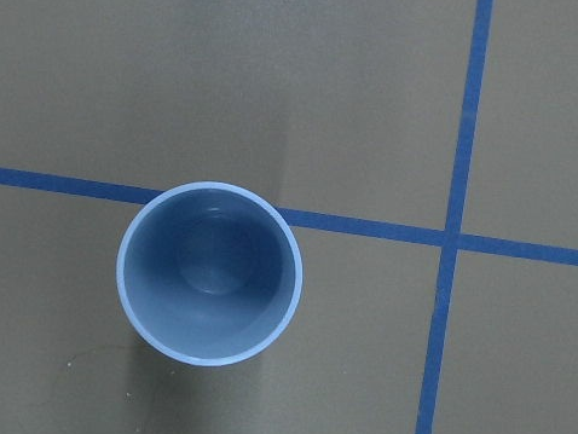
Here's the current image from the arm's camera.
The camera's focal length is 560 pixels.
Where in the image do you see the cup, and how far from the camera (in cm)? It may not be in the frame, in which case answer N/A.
[208, 272], 34.1 cm
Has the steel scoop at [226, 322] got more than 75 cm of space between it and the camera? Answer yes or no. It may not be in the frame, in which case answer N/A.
N/A
